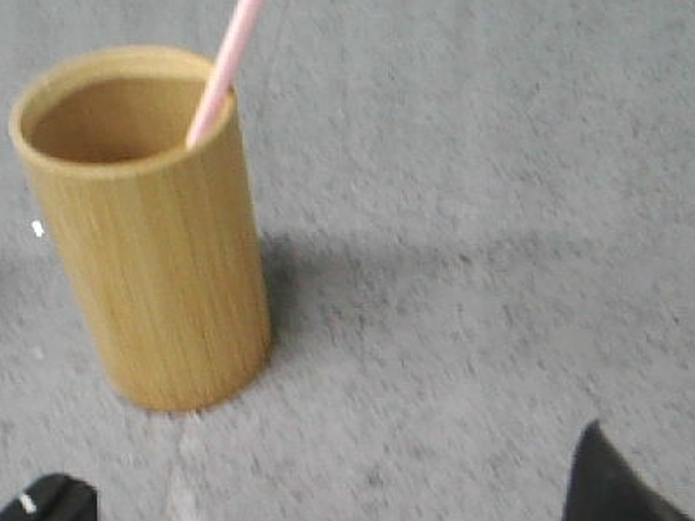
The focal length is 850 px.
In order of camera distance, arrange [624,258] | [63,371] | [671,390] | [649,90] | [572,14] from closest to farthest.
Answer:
[671,390]
[63,371]
[624,258]
[649,90]
[572,14]

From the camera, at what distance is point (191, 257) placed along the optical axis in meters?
0.314

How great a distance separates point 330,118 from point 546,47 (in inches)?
6.11

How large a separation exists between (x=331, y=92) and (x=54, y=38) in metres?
0.222

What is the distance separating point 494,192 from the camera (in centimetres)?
46.8

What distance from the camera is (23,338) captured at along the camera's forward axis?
409mm

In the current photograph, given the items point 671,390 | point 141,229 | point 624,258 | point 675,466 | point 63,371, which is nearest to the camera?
point 141,229

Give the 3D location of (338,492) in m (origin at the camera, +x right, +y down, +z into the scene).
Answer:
(-0.003, 0.093, 0.338)

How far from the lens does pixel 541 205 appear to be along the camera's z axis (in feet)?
1.505

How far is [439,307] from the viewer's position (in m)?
0.408

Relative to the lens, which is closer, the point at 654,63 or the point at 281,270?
the point at 281,270

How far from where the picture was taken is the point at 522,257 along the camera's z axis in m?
0.431

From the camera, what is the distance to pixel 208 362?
1.157ft

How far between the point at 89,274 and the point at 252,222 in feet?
0.224

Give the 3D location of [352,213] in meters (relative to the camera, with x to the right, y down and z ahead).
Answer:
(0.003, -0.025, 0.463)

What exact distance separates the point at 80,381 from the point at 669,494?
25.4 cm

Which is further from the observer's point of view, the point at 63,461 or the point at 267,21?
the point at 267,21

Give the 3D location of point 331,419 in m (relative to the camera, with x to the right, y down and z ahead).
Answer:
(-0.007, 0.068, 0.364)

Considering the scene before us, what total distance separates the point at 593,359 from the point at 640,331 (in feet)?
0.092

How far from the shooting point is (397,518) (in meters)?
0.328

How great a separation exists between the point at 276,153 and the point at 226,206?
0.195 m

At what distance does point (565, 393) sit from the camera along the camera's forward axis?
36.8 centimetres

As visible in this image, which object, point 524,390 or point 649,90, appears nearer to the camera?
point 524,390
